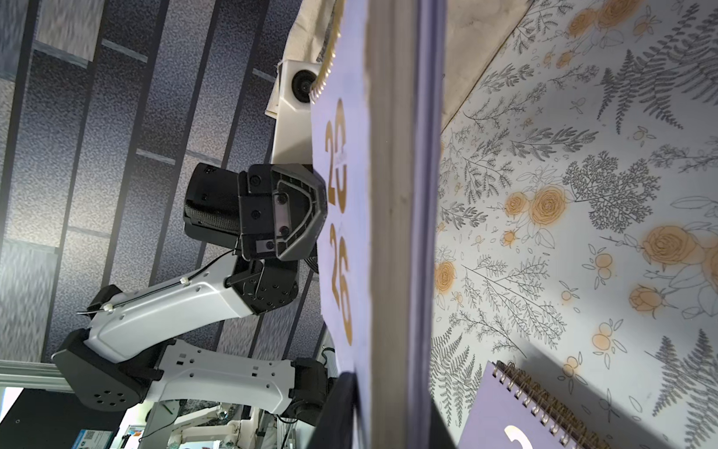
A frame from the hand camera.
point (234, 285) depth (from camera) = 32.7 cm
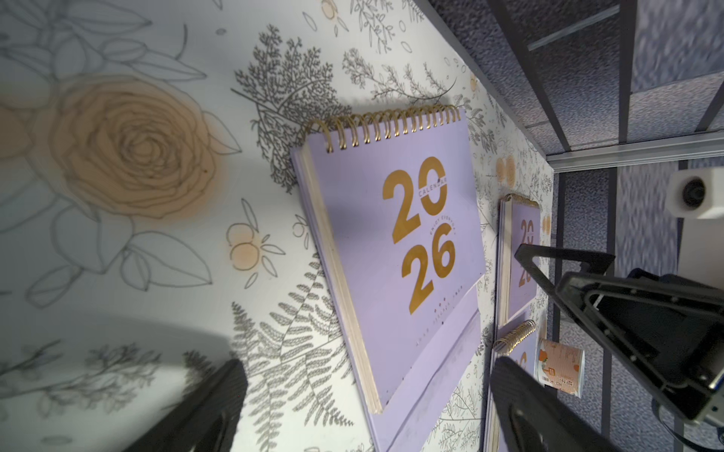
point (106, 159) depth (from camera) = 7.1 cm
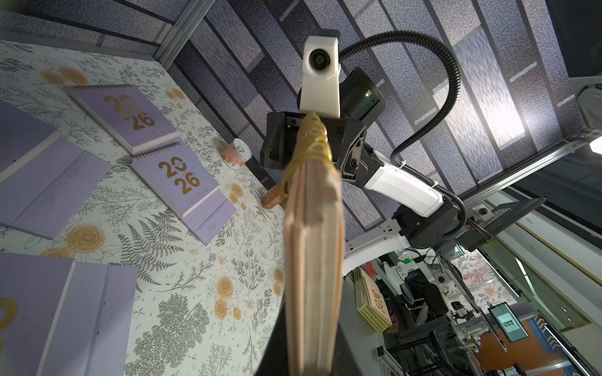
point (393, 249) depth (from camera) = 50.6 cm
